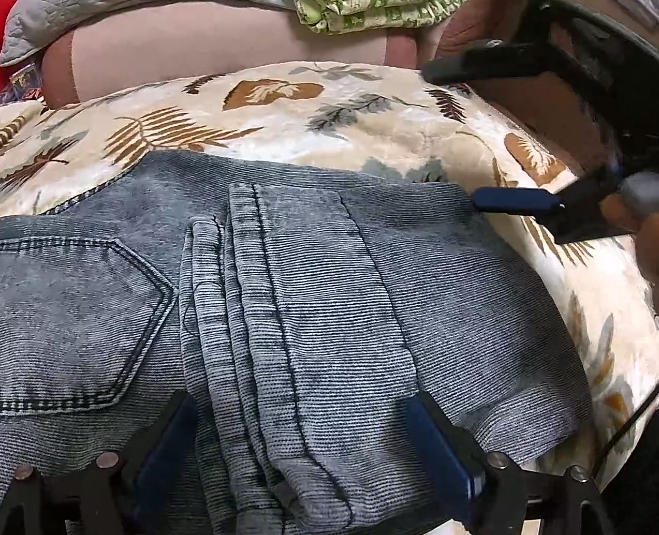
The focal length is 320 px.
Which is closest to the camera between point [319, 98] and point [459, 282]?
[a] point [459, 282] [b] point [319, 98]
a
i need the depth for point [312, 181]
[a] 12.8 centimetres [b] 19.2 centimetres [c] 8.6 centimetres
b
What is the distance between the camera and point [518, 154]?
[a] 36.3 centimetres [b] 67.8 centimetres
a
Is point [165, 386] more in the foreground than point [439, 223]?
[a] Yes [b] No
a
What is the depth value of point [171, 376]?
[a] 10.6 centimetres [b] 20.3 centimetres [c] 38.9 centimetres
a
How much distance lies between point [171, 376] and point [518, 154], point to point?
[a] 66.4 centimetres [b] 31.6 centimetres [c] 45.8 centimetres
c
I'd like to know the distance between point [459, 282] and point [319, 98].
[a] 13.4 centimetres [b] 47.5 centimetres [c] 20.4 centimetres [d] 31.2 centimetres
d
